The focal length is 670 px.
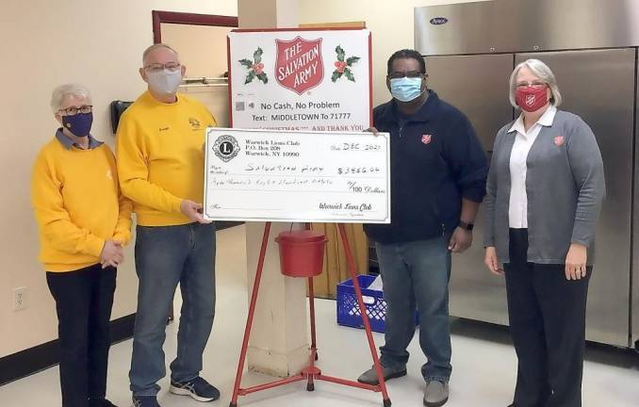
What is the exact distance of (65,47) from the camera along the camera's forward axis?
3.70m

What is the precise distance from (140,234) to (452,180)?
1.45 m

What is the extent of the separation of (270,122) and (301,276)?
2.38 ft

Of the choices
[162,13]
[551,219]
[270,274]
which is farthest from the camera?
[162,13]

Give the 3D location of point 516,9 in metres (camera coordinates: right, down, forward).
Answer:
(1.07, -1.05, 3.67)

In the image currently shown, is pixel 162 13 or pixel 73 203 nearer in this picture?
pixel 73 203

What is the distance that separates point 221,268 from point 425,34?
2.82 metres

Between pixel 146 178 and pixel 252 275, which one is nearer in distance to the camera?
pixel 146 178

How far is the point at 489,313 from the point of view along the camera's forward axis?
3.96 m

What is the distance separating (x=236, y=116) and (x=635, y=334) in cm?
235

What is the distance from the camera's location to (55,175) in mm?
2727

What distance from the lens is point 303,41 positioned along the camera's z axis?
3053mm

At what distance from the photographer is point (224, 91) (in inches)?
253

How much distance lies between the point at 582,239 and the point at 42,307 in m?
2.78

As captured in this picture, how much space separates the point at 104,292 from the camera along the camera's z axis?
2.92m

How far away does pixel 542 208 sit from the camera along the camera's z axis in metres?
2.62

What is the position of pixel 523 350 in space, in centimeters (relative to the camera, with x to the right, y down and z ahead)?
(86, 62, 285)

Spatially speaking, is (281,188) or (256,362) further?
(256,362)

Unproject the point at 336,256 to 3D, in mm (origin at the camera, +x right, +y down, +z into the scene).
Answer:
(125, 380, 4816)

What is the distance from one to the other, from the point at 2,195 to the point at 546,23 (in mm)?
2973

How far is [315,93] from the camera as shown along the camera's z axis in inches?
121

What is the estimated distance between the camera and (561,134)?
8.54 feet

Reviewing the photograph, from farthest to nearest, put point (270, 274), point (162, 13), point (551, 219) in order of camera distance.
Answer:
1. point (162, 13)
2. point (270, 274)
3. point (551, 219)
